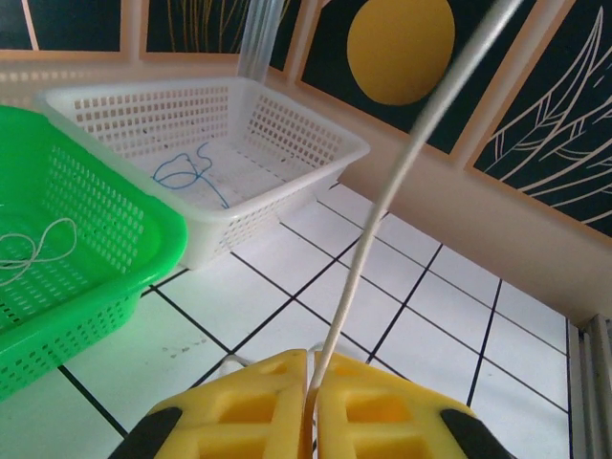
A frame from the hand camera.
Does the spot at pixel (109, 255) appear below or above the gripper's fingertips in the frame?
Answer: above
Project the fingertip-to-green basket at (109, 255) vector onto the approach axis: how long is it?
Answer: approx. 8.9 inches
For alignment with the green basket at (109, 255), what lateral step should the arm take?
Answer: 7.1 inches to the left
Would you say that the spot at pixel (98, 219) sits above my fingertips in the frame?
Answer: yes
